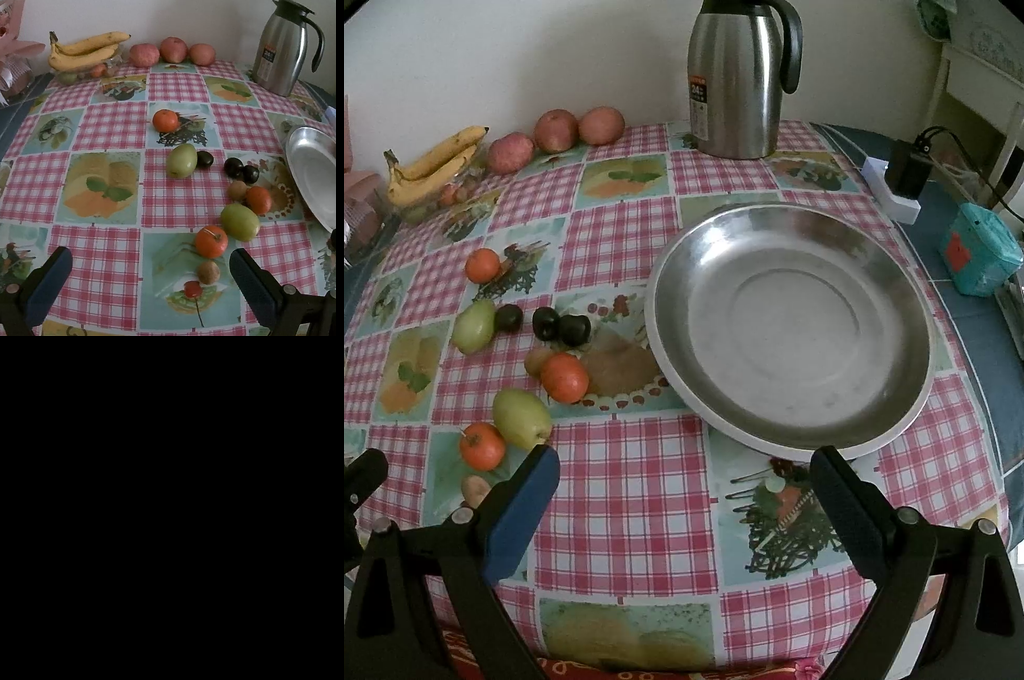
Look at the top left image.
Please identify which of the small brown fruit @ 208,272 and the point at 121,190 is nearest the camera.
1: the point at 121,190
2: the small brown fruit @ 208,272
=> 2
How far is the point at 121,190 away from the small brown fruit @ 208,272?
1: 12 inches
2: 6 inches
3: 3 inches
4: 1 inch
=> 2
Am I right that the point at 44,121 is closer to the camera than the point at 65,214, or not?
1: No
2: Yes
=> 1
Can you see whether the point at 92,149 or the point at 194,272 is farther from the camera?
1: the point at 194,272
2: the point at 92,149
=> 2
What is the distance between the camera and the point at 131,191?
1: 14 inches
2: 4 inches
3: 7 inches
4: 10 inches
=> 4
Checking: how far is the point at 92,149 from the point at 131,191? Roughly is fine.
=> 4 inches
